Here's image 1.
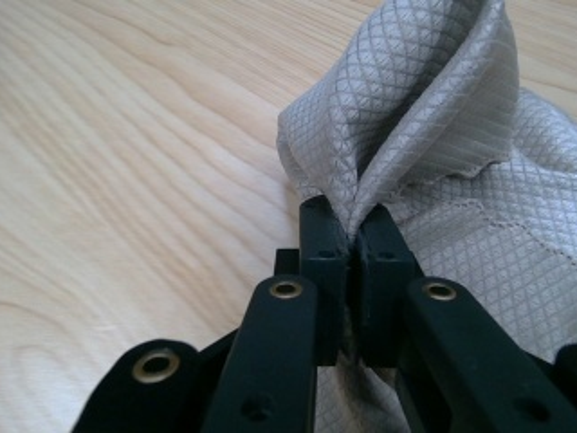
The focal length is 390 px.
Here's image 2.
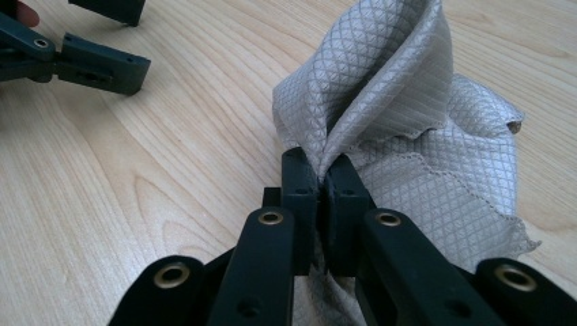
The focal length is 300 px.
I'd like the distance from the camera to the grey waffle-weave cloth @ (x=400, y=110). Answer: It's 4.2in away.
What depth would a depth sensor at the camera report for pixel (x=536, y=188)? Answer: About 5.2in.
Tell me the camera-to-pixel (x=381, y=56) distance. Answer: Roughly 3.6in.
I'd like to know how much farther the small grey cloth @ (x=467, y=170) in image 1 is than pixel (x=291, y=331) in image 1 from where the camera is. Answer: Just about 2.4in.
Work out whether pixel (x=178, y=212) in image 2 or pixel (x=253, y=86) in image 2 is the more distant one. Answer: Pixel (x=253, y=86) in image 2, it's more distant.
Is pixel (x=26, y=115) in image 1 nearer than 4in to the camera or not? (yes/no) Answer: No
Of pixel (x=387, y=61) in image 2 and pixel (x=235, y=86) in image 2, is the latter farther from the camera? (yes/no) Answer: Yes
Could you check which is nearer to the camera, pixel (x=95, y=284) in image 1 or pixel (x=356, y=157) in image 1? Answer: That's pixel (x=356, y=157) in image 1.
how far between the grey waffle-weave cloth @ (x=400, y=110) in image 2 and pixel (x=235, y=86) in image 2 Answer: roughly 4.0in
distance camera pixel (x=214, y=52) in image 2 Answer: 7.5in from the camera.
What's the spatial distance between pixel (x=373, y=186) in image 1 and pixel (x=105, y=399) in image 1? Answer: About 2.7in apart.
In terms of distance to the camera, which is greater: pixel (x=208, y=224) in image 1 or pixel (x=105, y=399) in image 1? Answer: Pixel (x=208, y=224) in image 1 sits farther back.
